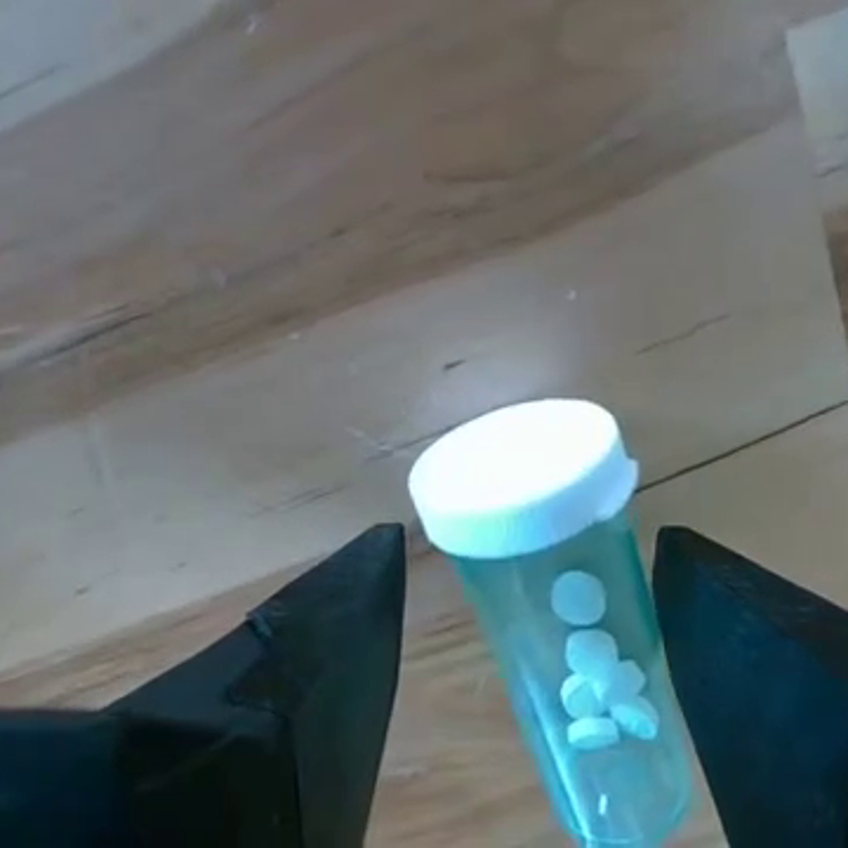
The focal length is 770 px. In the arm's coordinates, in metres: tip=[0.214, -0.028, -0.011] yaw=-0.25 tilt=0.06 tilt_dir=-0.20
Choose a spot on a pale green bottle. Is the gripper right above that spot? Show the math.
Pale green bottle: at (554, 615)
Spot straight below the gripper: (543, 563)
Gap right in the picture ~ 0.000 m
Gap up in the picture ~ -0.002 m
Picture right, in the arm's axes = (cos(yaw), sin(yaw)) = (cos(-0.25), sin(-0.25)) = (0.969, -0.247)
Picture up, in the arm's axes = (-sin(yaw), cos(yaw)) = (0.247, 0.969)
Move = gap right * picture right + gap up * picture up = 0.000 * (0.969, -0.247) + (-0.002) * (0.247, 0.969) = (0.000, -0.002) m
Goal = tip + move = (0.214, -0.028) + (0.000, -0.002) = (0.214, -0.030) m
Distance to move = sqrt(0.000**2 + (-0.002)**2) = 0.002 m
Lined up (within 0.02 m)? 0.002 < 0.02, so yes
